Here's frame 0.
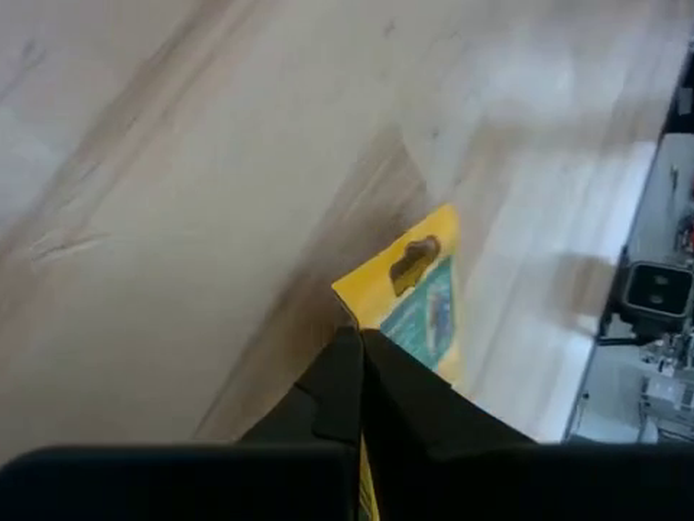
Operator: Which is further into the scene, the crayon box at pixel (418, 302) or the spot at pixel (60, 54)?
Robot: crayon box at pixel (418, 302)
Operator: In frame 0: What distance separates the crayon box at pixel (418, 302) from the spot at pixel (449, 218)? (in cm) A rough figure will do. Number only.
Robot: 3
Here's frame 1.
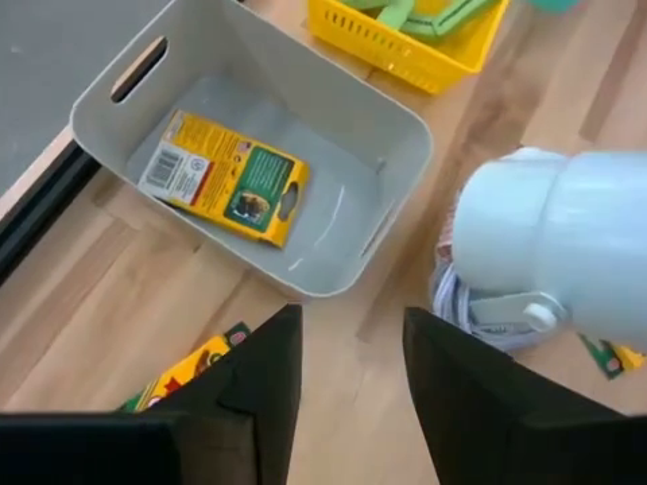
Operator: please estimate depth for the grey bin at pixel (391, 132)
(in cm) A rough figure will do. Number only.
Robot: 31
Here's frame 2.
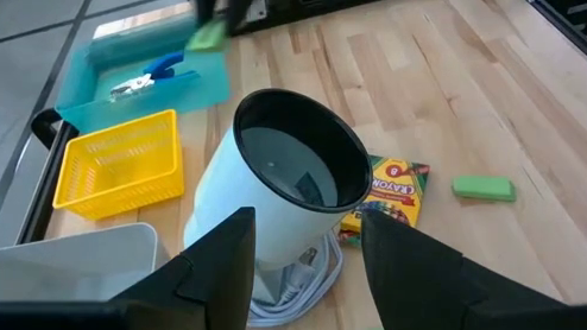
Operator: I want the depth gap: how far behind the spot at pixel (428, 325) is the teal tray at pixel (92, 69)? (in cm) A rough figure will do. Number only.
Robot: 66
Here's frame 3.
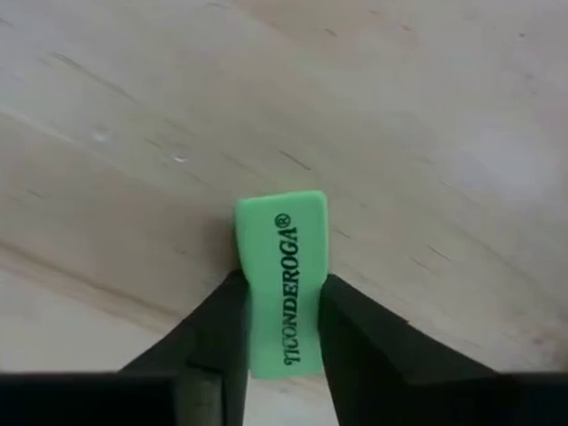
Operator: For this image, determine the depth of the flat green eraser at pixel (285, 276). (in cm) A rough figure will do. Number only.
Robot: 10
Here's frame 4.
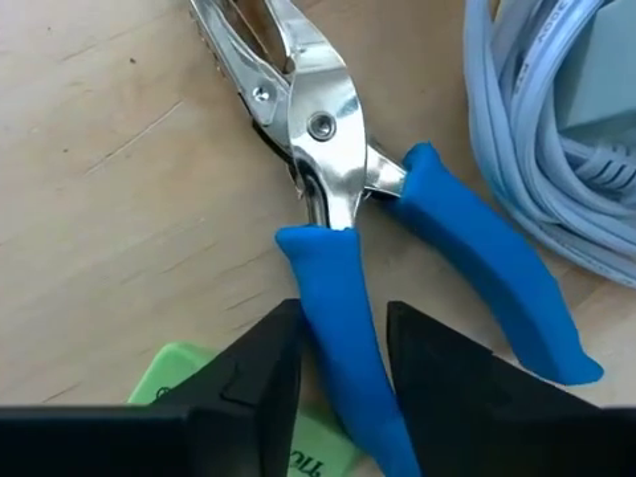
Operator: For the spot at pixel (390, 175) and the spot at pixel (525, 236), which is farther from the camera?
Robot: spot at pixel (525, 236)
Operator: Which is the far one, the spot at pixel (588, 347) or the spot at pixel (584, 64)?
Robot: spot at pixel (588, 347)
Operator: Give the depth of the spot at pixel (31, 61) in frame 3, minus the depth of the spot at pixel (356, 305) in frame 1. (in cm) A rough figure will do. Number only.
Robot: -24
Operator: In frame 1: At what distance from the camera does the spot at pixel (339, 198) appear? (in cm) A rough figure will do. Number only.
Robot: 35
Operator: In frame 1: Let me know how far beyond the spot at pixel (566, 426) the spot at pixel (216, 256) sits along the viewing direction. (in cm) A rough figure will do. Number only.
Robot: 27
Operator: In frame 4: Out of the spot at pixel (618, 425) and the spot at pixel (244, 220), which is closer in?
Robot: spot at pixel (618, 425)
